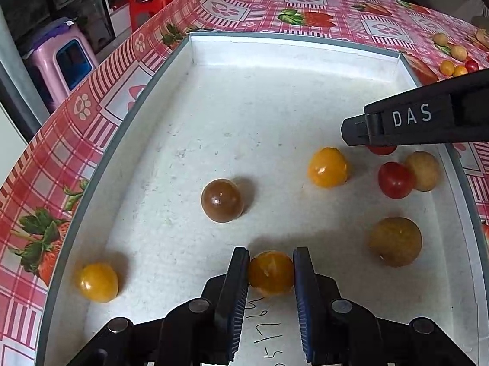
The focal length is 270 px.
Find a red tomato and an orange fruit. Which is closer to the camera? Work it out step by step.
Red tomato: pixel (395, 180), depth ≈ 14.3 cm
Orange fruit: pixel (270, 272), depth ≈ 10.7 cm
Compare the depths: 10.7 < 14.3
Answer: orange fruit
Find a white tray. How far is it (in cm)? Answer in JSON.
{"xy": [295, 95], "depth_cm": 21.1}
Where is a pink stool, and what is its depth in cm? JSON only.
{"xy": [62, 58], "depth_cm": 83.3}
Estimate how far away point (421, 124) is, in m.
0.069
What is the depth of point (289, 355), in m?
0.103
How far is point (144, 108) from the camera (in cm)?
16.4
